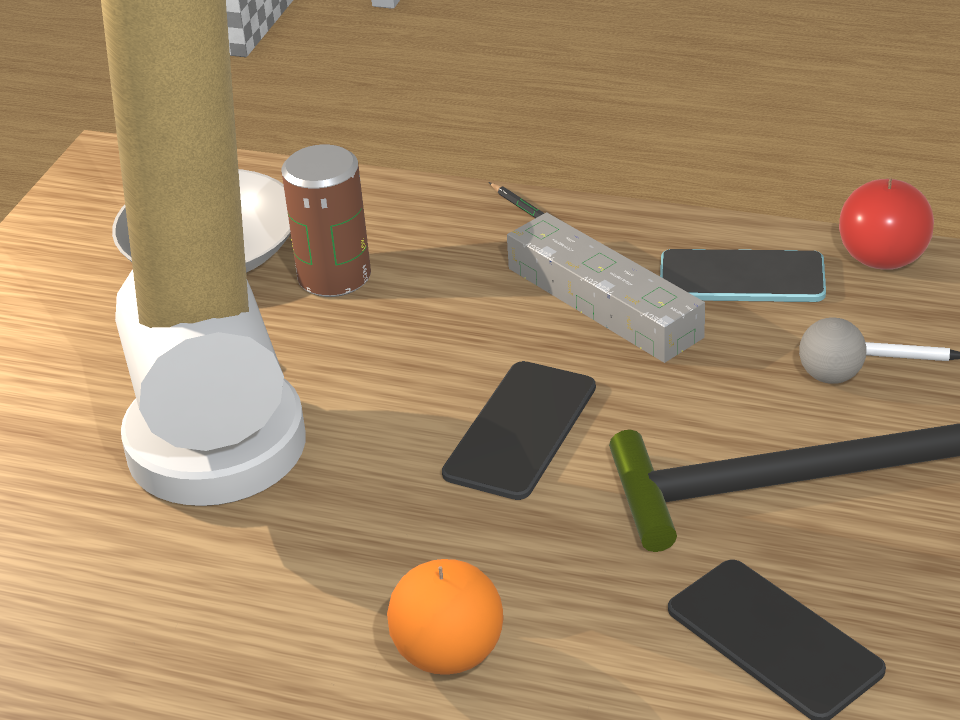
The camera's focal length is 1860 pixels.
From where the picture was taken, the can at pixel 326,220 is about 5.2 feet away.
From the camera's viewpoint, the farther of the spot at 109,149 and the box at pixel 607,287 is the spot at 109,149.
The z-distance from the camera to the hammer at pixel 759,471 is 4.6 feet.
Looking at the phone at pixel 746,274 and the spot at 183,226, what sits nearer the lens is the spot at 183,226.
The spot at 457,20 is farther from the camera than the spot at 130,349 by 7.9 feet.
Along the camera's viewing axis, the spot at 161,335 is 4.5 feet out.
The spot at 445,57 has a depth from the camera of 12.1 feet.
